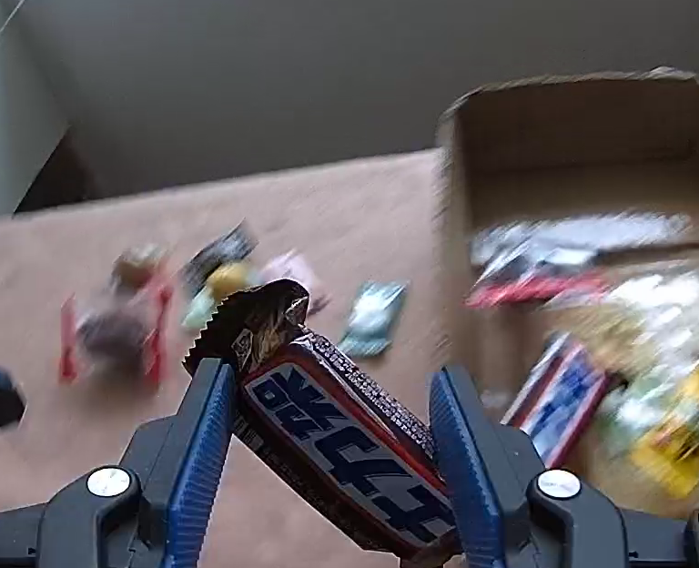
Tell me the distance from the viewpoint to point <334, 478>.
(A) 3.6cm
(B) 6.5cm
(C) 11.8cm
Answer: (C) 11.8cm
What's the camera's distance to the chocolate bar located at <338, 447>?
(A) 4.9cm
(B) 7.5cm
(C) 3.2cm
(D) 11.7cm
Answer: (D) 11.7cm
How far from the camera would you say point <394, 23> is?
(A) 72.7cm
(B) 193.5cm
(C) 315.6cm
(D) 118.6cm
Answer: (A) 72.7cm
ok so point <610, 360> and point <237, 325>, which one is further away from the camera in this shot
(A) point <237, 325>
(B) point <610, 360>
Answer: (B) point <610, 360>
